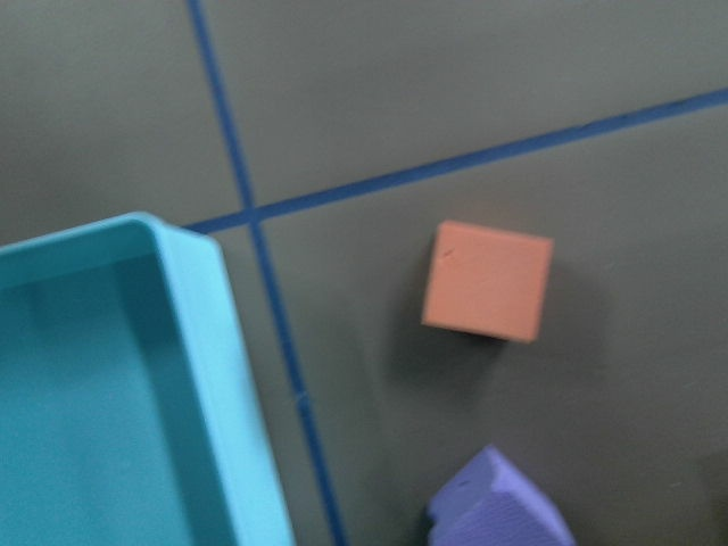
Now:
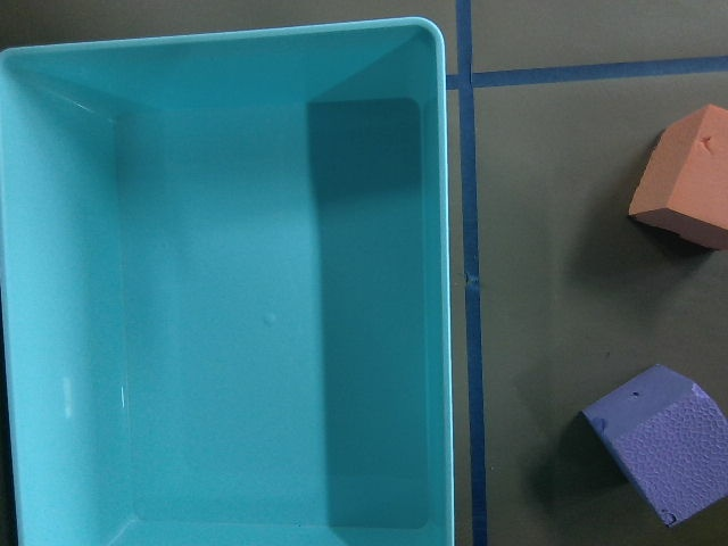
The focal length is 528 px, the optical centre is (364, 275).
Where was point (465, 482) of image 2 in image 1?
out of view
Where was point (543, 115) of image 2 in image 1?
[329, 233]
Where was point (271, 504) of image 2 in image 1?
out of view
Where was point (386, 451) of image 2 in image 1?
out of view
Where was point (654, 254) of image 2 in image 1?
[460, 342]
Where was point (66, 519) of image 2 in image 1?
out of view
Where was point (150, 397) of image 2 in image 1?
out of view
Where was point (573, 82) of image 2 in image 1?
[350, 197]
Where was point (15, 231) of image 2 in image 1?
out of view
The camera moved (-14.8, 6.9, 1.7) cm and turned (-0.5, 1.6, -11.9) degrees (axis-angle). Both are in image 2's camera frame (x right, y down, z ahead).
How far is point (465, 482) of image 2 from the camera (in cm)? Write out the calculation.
Match in image 1: out of view, so can't triangulate
Depth ≈ 37.5 cm
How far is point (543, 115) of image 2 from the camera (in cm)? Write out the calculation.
Match in image 1: (329, 233)
Lens distortion: small
Without the rotation = (329, 233) rotated by (0.5, -1.6, 11.9) degrees = (324, 220)
Parallax in x = 324 - 543 = -219 px
Pixels from centre = 324 - 364 = -40 px
Depth = (focal length * move right - pixels from centre * move ahead) / parallax = (528 * (-14.8) - (-40) * 1.7) / (-219) = (-7814.4 - (-68)) / (-219) = -7746.4 / (-219) = 35.4 cm
